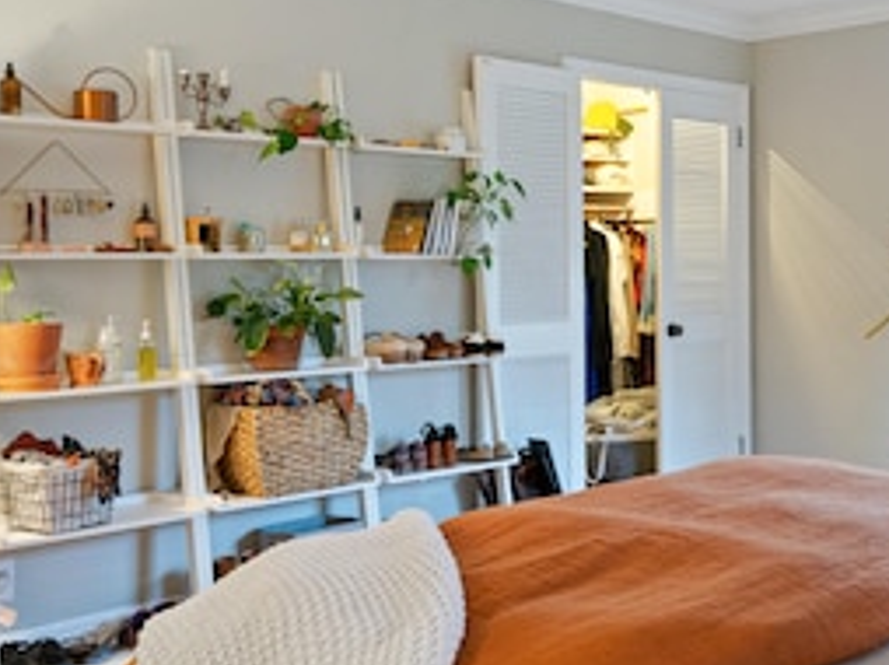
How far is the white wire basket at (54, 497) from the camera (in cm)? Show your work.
Endpoints: (0, 499), (111, 499)
Physical size ≈ 30.3 cm
Size in pixels = 111 - 0 = 111 px
Focal length ≈ 1220 px
Depth = focal length · physical size / size in pixels = 1220 · 30.3 / 111 = 333.0 cm
